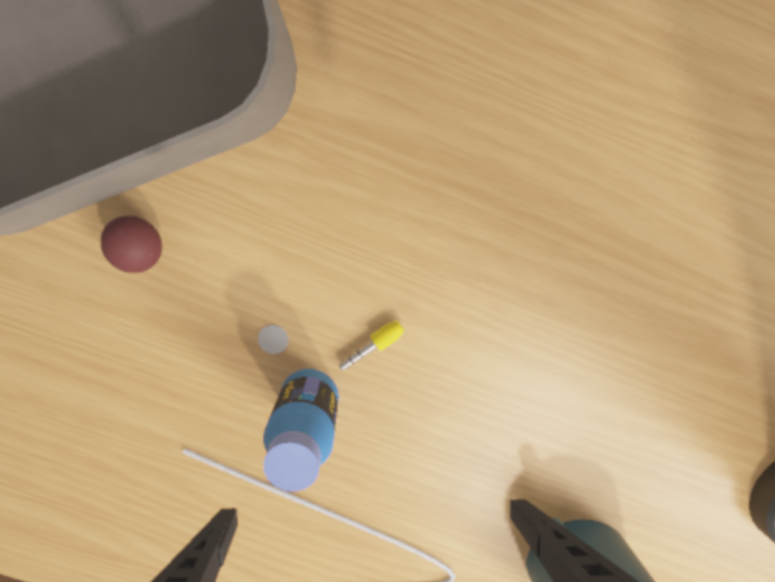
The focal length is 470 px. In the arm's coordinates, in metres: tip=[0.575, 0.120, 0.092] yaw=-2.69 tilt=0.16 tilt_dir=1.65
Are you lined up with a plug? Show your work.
Plug: at (378, 341)
Going straight down, the gripper lands at: (368, 335)
Gap right in the picture ≈ 0.007 m
Gap up in the picture ≈ 0.000 m
Picture right, in the arm's axes = (cos(yaw), sin(yaw)) = (cos(-2.69), sin(-2.69)) = (-0.900, -0.436)
Picture up, in the arm's axes = (-sin(yaw), cos(yaw)) = (0.436, -0.900)
Move = gap right × picture right + gap up × picture up = 0.007 × (-0.900, -0.436) + 0.000 × (0.436, -0.900) = (-0.006, -0.003) m
New position = tip + move = (0.575, 0.120) + (-0.006, -0.003) = (0.569, 0.117) m
Distance to move = √((-0.006)² + (-0.003)²) = 0.007 m
Lined up (within 0.02 m)? 0.007 < 0.02, so yes
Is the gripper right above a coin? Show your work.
Coin: at (273, 338)
Going straight down, the gripper lands at: (368, 335)
Gap right in the picture ≈ -0.066 m
Gap up in the picture ≈ 0.000 m
Picture right, in the arm's axes = (cos(yaw), sin(yaw)) = (cos(-2.69), sin(-2.69)) = (-0.900, -0.436)
Picture up, in the arm's axes = (-sin(yaw), cos(yaw)) = (0.436, -0.900)
Move = gap right × picture right + gap up × picture up = -0.066 × (-0.900, -0.436) + 0.000 × (0.436, -0.900) = (0.059, 0.029) m
New position = tip + move = (0.575, 0.120) + (0.059, 0.029) = (0.634, 0.149) m
Distance to move = √(0.059² + 0.029²) = 0.066 m
Lined up (within 0.02 m)? 0.066 ≥ 0.02, so no
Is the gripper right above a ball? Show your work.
Ball: at (131, 243)
Going straight down, the gripper lands at: (368, 335)
Gap right in the picture ≈ -0.139 m
Gap up in the picture ≈ 0.069 m
Picture right, in the arm's axes = (cos(yaw), sin(yaw)) = (cos(-2.69), sin(-2.69)) = (-0.900, -0.436)
Picture up, in the arm's axes = (-sin(yaw), cos(yaw)) = (0.436, -0.900)
Move = gap right × picture right + gap up × picture up = -0.139 × (-0.900, -0.436) + 0.069 × (0.436, -0.900) = (0.155, -0.001) m
New position = tip + move = (0.575, 0.120) + (0.155, -0.001) = (0.730, 0.119) m
Distance to move = √(0.155² + (-0.001)²) = 0.155 m
Lined up (within 0.02 m)? 0.155 ≥ 0.02, so no
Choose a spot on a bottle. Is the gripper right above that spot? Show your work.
Bottle: at (301, 430)
Going straight down, the gripper lands at: (368, 335)
Gap right in the picture ≈ -0.038 m
Gap up in the picture ≈ -0.030 m
Picture right, in the arm's axes = (cos(yaw), sin(yaw)) = (cos(-2.69), sin(-2.69)) = (-0.900, -0.436)
Picture up, in the arm's axes = (-sin(yaw), cos(yaw)) = (0.436, -0.900)
Move = gap right × picture right + gap up × picture up = -0.038 × (-0.900, -0.436) + (-0.030) × (0.436, -0.900) = (0.021, 0.044) m
New position = tip + move = (0.575, 0.120) + (0.021, 0.044) = (0.596, 0.164) m
Distance to move = √(0.021² + 0.044²) = 0.049 m
Lined up (within 0.02 m)? 0.049 ≥ 0.02, so no
